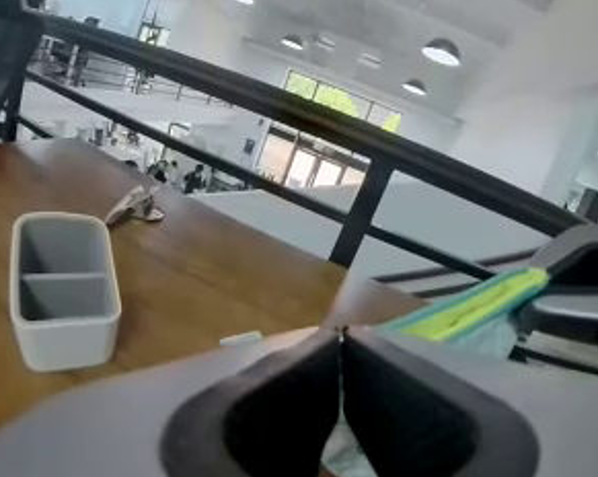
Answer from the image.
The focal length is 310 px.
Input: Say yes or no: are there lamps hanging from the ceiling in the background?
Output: Yes, dome-shaped lamps hang from the ceiling.
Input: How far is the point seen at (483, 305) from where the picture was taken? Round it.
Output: It's roughly 0.16 m from the lens.
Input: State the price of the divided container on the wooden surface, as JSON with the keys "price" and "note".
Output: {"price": null, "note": "The price can't be told from the photo."}
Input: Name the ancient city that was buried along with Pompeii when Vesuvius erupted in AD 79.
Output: Herculaneum
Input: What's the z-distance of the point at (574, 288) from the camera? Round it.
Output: About 0.15 m.
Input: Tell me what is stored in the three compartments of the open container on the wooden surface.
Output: It has two compartments, both empty.
